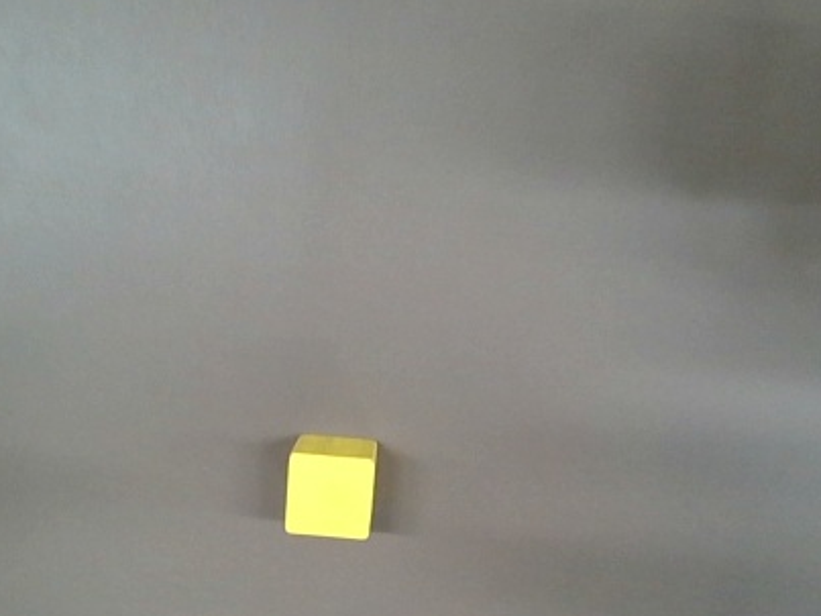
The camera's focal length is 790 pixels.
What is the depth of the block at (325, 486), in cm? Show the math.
Actual size: about 5.2 cm
Endpoints: (286, 483), (376, 490)
Apparent size = sqrt((376 - 286)^2 + (490 - 483)^2) = 90 px
Depth = focal length * actual size / apparent size = 790 * 5.2 / 90 = 45.6 cm
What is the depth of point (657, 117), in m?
0.454
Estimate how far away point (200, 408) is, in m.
0.502
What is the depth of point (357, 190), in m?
0.470
